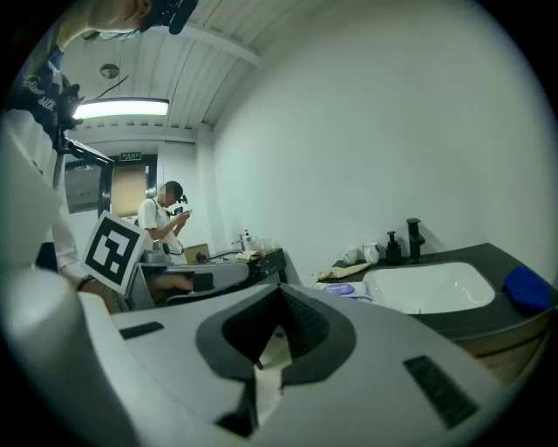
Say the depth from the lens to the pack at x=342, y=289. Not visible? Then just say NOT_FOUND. 37.5 cm.
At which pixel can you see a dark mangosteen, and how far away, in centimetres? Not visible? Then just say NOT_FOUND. NOT_FOUND
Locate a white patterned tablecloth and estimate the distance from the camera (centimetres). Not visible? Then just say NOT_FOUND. NOT_FOUND
